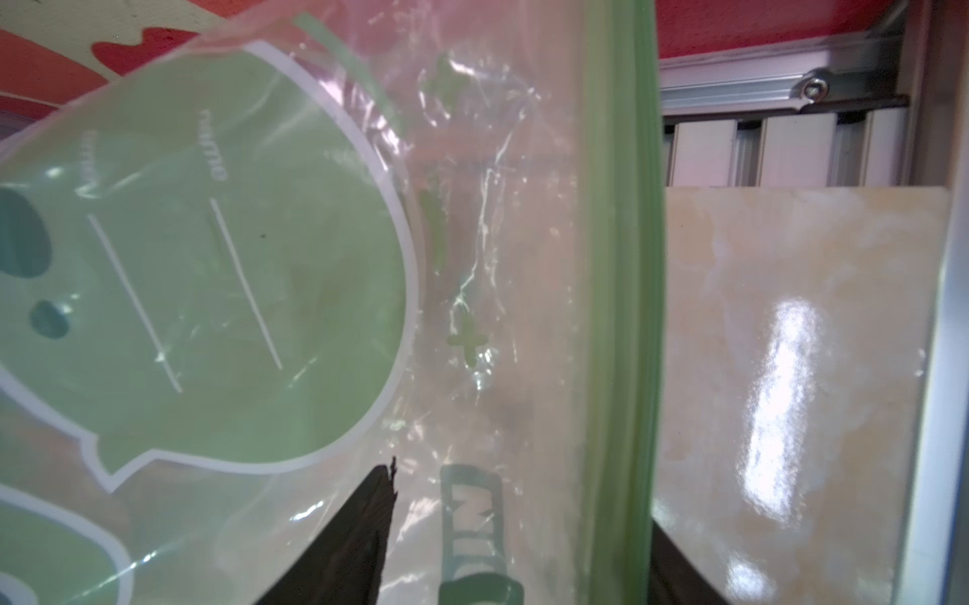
Operator: The green zip strip seen at (621, 563) sits on which side of the fingers, left or right?
[a] left [b] right
Robot: [b]
Operator: Need depth of the green zip strip seen at (621, 563) from the camera.
[a] 1.9 cm [b] 15.8 cm [c] 7.8 cm [d] 3.9 cm
Robot: [c]
